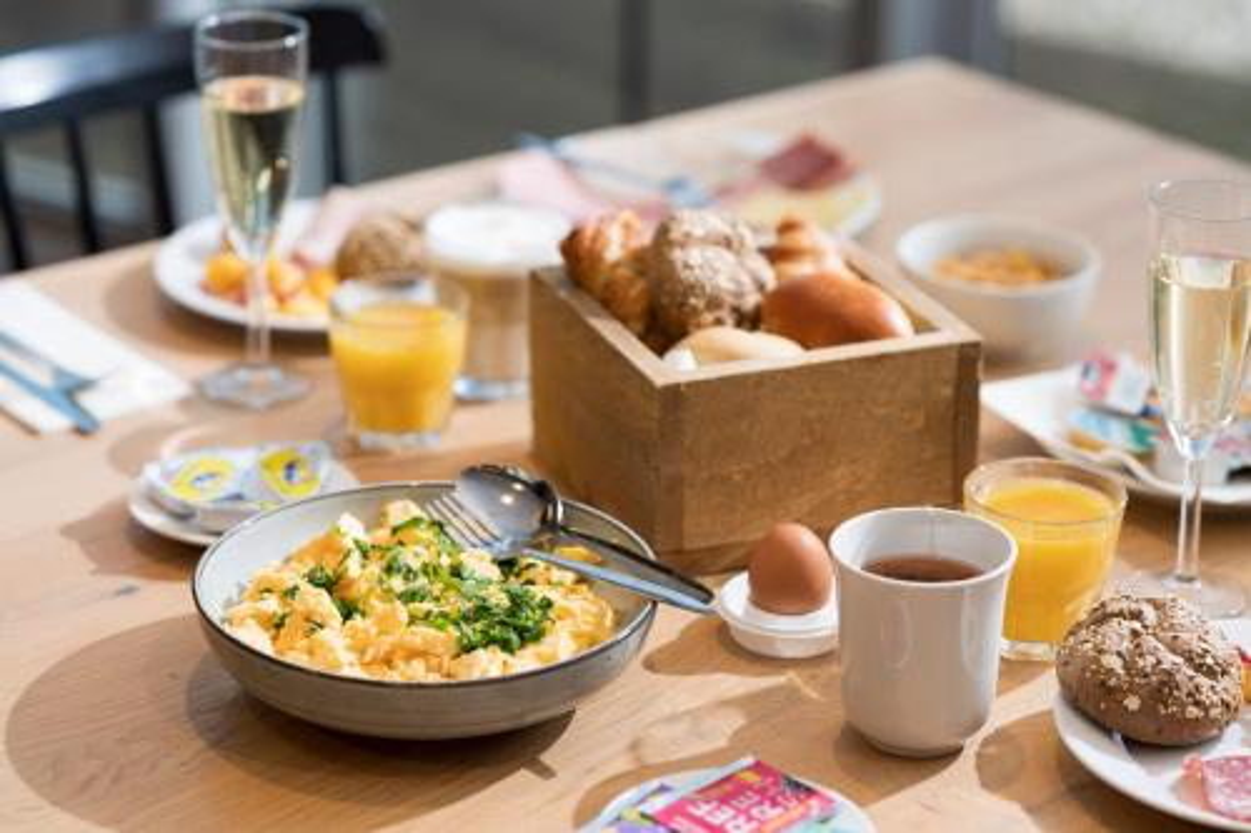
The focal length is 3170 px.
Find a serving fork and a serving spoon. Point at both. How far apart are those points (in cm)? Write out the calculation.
Serving fork: at (526, 549), depth ≈ 164.1 cm
Serving spoon: at (544, 521), depth ≈ 164.9 cm
Offset across the image ≈ 1.7 cm
Depth offset = 164.9 − 164.1 = 0.8 cm
Straight-line distance = √(offset across the image² + depth offset²) = √(1.7² + 0.8²) = 1.9 cm
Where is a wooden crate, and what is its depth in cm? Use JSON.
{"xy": [751, 424], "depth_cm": 170.2}
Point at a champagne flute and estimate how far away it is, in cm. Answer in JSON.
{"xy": [251, 171], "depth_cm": 190.7}
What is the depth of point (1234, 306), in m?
1.602
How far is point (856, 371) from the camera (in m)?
1.718
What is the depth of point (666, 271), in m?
1.770
